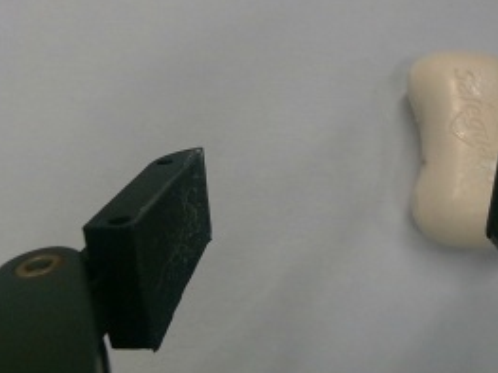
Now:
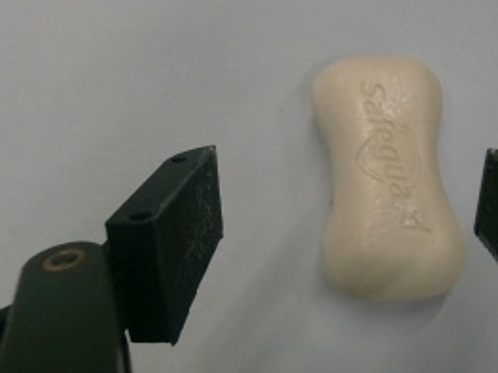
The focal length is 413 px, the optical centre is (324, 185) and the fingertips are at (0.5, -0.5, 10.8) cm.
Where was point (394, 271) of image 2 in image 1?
[480, 216]
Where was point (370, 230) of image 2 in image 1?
[462, 180]
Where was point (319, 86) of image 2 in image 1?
[415, 70]
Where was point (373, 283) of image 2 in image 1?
[461, 224]
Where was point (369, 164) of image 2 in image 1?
[461, 131]
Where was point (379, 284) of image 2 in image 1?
[465, 226]
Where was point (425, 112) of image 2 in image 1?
out of view
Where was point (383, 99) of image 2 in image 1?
[473, 83]
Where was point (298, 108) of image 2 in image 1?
[389, 91]
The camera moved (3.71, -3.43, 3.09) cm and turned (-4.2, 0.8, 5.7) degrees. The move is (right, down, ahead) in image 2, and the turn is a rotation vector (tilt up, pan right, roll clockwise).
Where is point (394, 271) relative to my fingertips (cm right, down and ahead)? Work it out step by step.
Match in image 1: (480, 216)
Lens distortion: small
Without the rotation = (480, 216) rotated by (4.2, -0.8, -5.7) degrees = (474, 170)
Shift in y = 170 - 271 = -101 px
Pixels from centre = 170 - 185 = -15 px
Depth = (focal length * move down - pixels from centre * move ahead) / shift = (413 * (-3.43) - (-15) * 3.09) / (-101) = (-1416.59 - (-46.35)) / (-101) = -1370.24 / (-101) = 13.6 cm
Right of the camera = (x - centre x) * depth / focal length = (394 - 324) * 13.6 / 413 = 2.3 cm
Down from the camera = (y - centre y) * depth / focal length = (271 - 185) * 13.6 / 413 = 2.8 cm
From the fingertips = (right, down, depth) - fingertips = (2.3, 2.8, 13.6) - (0.5, -0.5, 10.8) = (1.8, 3.3, 2.8) cm
If I closed now, would that point be between the fingertips? no
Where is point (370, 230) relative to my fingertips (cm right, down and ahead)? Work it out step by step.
Match in image 1: (462, 180)
Lens distortion: small
Without the rotation = (462, 180) rotated by (4.2, -0.8, -5.7) degrees = (454, 136)
Shift in y = 136 - 230 = -94 px
Pixels from centre = 136 - 185 = -49 px
Depth = (focal length * move down - pixels from centre * move ahead) / shift = (413 * (-3.43) - (-49) * 3.09) / (-94) = (-1416.59 - (-151.41)) / (-94) = -1265.18 / (-94) = 13.5 cm
Right of the camera = (x - centre x) * depth / focal length = (370 - 324) * 13.5 / 413 = 1.5 cm
Down from the camera = (y - centre y) * depth / focal length = (230 - 185) * 13.5 / 413 = 1.5 cm
From the fingertips = (right, down, depth) - fingertips = (1.5, 1.5, 13.5) - (0.5, -0.5, 10.8) = (1.0, 2.0, 2.7) cm
If I closed now, would that point be between the fingertips? no
